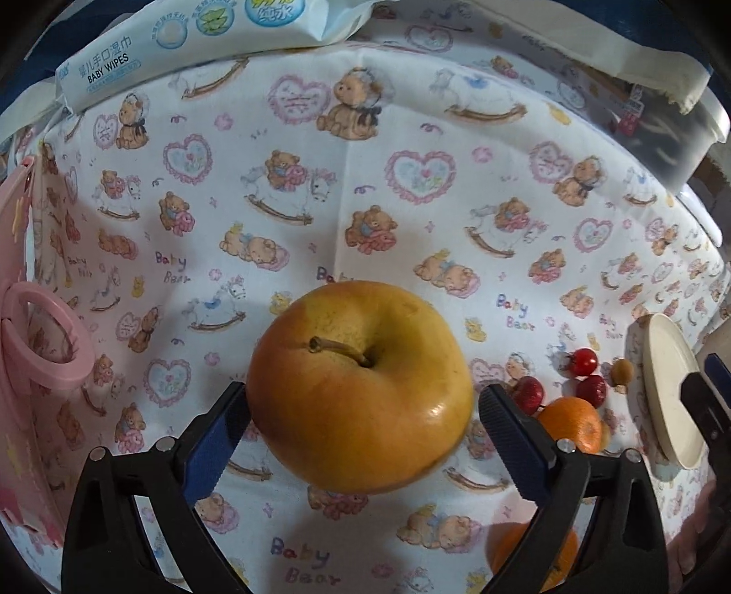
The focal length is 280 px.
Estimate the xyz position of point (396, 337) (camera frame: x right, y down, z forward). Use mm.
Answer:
(11, 11, 91)

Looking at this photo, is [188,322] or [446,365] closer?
[446,365]

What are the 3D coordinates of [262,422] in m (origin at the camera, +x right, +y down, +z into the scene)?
(-0.032, 0.038, 0.080)

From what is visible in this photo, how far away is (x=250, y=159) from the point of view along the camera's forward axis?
0.12 meters

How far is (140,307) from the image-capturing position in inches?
6.56

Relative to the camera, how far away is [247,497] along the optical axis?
0.11m

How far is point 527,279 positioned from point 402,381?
156 mm

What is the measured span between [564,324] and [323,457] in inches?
8.87

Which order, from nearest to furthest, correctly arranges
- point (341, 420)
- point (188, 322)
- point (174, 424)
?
1. point (341, 420)
2. point (174, 424)
3. point (188, 322)

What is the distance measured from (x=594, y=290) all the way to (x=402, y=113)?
209mm

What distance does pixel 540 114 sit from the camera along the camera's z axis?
0.09m

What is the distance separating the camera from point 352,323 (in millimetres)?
94

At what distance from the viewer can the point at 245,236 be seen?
165 millimetres

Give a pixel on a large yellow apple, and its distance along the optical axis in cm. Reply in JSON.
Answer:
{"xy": [361, 389], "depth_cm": 7.6}

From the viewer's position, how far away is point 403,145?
4.67 inches

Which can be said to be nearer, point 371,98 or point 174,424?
point 371,98

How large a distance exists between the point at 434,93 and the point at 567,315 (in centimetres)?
20.7

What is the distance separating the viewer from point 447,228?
0.16 metres
